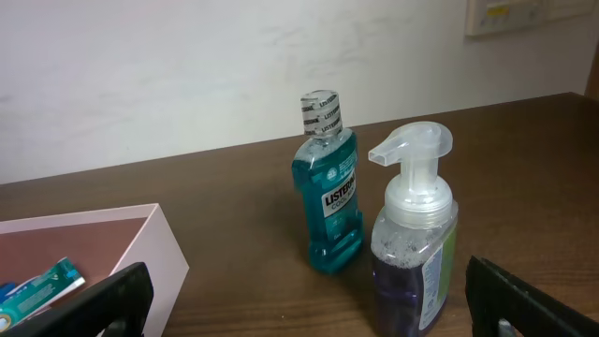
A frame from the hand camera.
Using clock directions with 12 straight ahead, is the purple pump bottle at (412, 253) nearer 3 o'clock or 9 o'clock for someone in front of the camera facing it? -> 9 o'clock
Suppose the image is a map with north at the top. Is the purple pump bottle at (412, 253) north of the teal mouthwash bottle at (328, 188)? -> no
